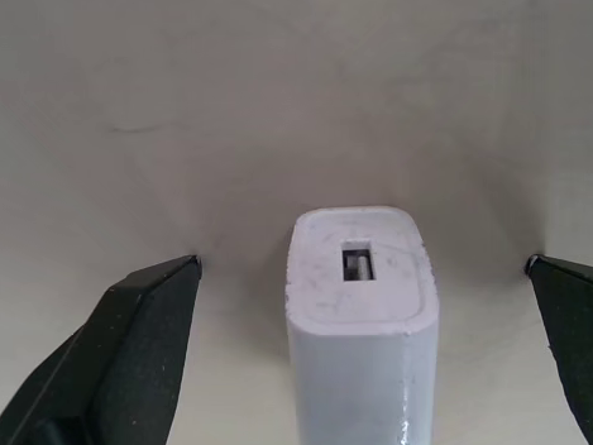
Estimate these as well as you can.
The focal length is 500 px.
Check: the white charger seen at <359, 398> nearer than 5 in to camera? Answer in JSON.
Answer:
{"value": true}
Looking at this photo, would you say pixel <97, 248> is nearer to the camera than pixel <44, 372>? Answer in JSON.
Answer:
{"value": false}
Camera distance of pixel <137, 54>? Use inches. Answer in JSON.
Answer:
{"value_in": 3.4}
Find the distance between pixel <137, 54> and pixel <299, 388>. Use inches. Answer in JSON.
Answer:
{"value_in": 2.4}
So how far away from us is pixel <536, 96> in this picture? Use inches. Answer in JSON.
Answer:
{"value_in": 3.4}
